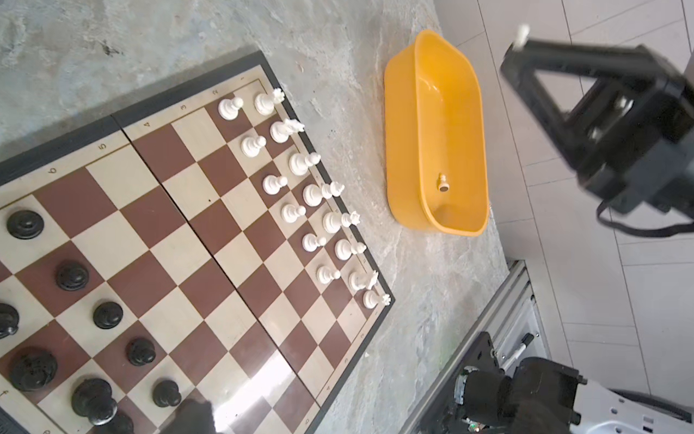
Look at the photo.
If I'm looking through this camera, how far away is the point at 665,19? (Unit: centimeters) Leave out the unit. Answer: 48.5
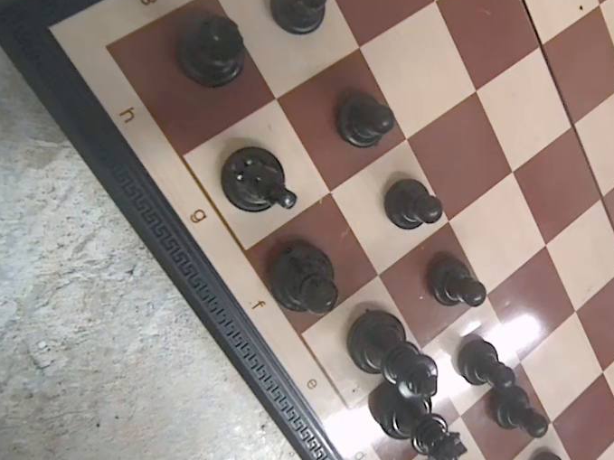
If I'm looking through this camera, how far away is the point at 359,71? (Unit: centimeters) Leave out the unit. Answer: 19.7
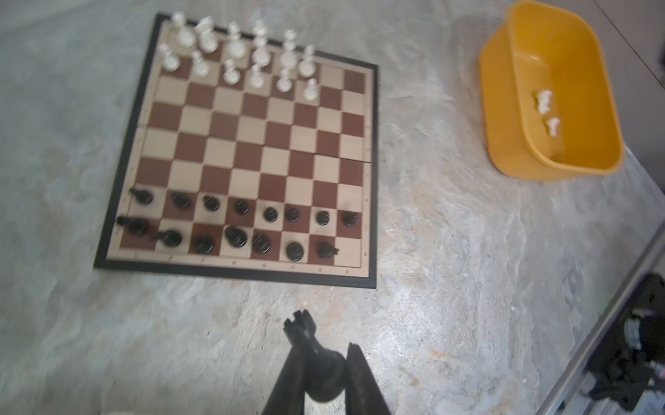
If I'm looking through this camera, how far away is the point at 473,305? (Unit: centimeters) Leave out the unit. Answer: 30.6
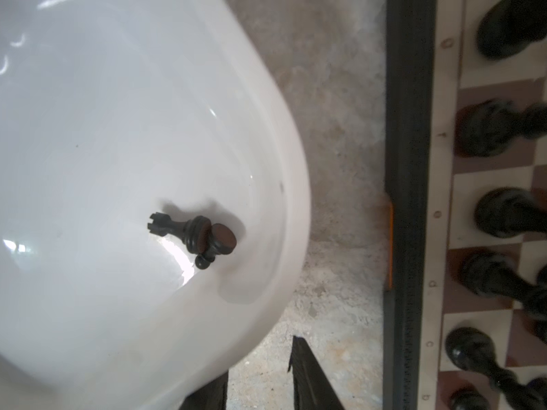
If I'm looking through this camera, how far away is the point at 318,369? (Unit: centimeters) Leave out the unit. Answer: 7.1
